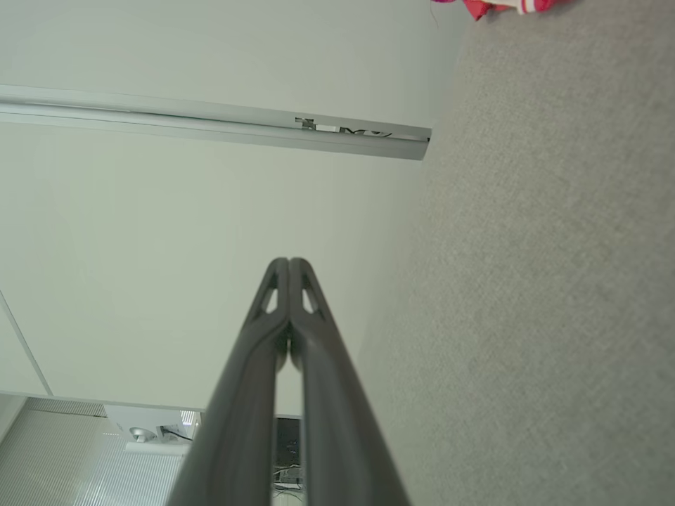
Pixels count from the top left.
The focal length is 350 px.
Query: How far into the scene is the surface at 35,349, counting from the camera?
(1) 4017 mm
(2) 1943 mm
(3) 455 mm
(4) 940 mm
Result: 4
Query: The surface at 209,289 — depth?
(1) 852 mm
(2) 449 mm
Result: 1
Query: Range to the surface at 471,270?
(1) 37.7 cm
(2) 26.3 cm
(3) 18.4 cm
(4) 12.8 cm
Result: 2
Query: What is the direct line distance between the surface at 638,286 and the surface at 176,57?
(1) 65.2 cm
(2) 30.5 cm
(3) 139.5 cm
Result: 1
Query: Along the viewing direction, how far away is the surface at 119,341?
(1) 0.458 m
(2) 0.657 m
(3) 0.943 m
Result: 3
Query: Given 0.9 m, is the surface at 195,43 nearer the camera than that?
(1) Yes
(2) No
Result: 1
